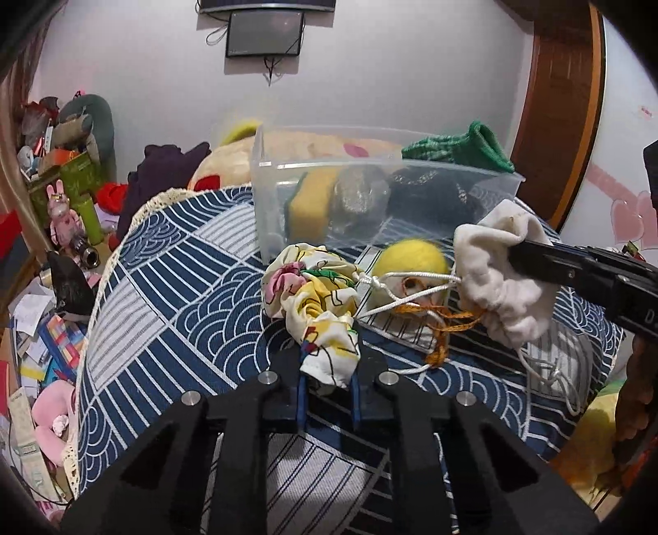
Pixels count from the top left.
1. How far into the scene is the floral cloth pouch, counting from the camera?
10.3 centimetres or so.
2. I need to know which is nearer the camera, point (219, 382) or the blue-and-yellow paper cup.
This image doesn't seem to have a blue-and-yellow paper cup in it.
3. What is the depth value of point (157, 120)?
Approximately 103.7 centimetres.
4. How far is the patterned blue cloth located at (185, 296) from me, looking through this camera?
I'd say 15.5 centimetres.
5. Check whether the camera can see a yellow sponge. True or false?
true
